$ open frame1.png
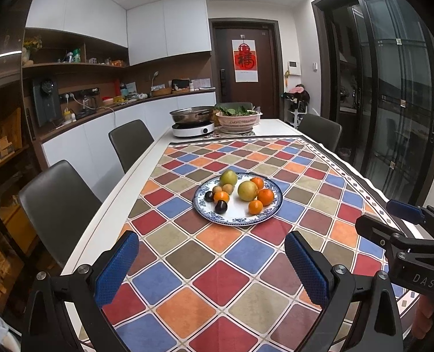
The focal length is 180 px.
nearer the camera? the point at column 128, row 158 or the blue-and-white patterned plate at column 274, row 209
The blue-and-white patterned plate at column 274, row 209 is the nearer one.
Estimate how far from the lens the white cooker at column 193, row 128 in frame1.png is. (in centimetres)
92.5cm or so.
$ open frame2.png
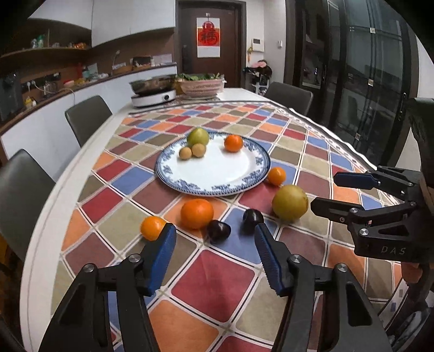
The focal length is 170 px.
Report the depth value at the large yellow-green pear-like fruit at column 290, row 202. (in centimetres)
The large yellow-green pear-like fruit at column 290, row 202 sits about 19.1cm away.
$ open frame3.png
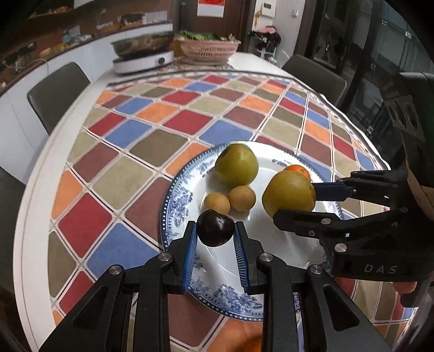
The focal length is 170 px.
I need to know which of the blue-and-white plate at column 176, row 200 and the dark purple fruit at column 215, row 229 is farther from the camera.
I'd go with the blue-and-white plate.
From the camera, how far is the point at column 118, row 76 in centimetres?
46.1cm or so.
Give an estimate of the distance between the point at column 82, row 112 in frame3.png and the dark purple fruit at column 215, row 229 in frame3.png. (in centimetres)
Roughly 45.1cm in a straight line.
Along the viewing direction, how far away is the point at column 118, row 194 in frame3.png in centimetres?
The point at column 118, row 194 in frame3.png sits about 18.2cm away.
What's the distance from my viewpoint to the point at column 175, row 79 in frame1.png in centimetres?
Around 207.1cm.
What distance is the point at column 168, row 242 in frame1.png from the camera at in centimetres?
The camera is 33.2cm from the point at column 168, row 242 in frame1.png.
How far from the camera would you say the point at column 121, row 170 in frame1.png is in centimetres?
Approximately 139.6cm.
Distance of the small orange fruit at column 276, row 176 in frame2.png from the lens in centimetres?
Maybe 25.9cm.
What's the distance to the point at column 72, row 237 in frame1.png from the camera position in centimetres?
56.0cm.
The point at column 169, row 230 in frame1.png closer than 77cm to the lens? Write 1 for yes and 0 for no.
1
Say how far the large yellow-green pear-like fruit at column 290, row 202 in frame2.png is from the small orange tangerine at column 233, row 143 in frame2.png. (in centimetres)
Around 18.9cm.
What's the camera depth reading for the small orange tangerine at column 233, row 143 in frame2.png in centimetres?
Around 33.6cm.
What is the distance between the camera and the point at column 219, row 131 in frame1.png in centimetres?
I'd estimate 106.5cm.
